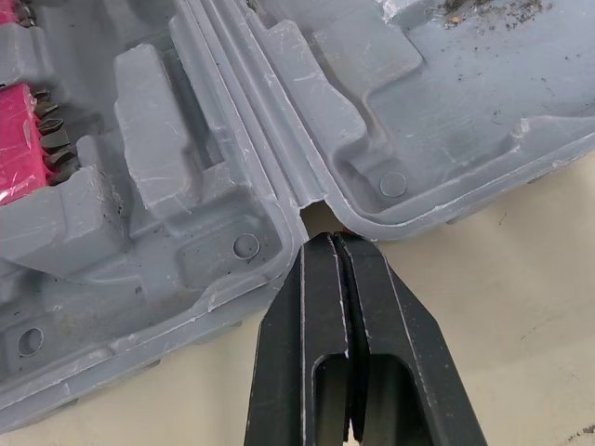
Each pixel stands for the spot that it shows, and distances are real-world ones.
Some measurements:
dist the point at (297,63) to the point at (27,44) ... 95mm
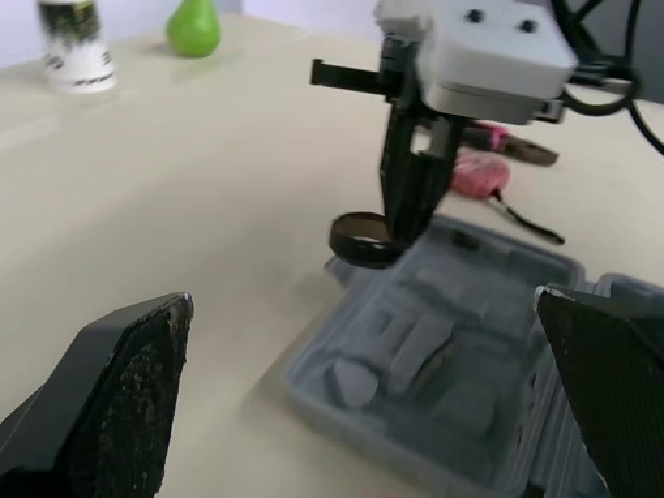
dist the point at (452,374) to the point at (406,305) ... 54mm
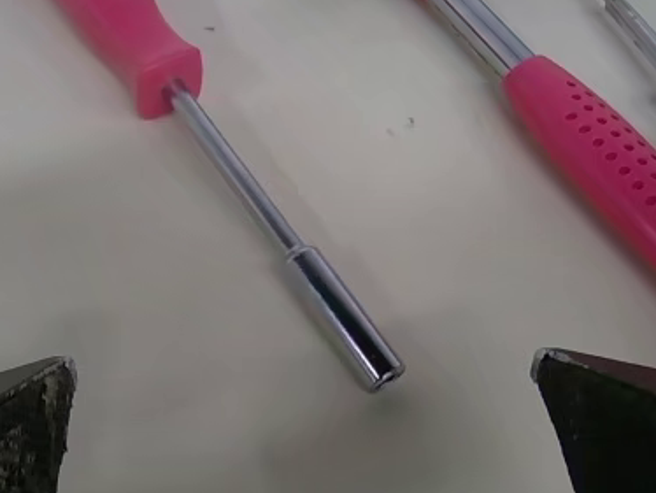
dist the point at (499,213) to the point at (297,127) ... 49mm
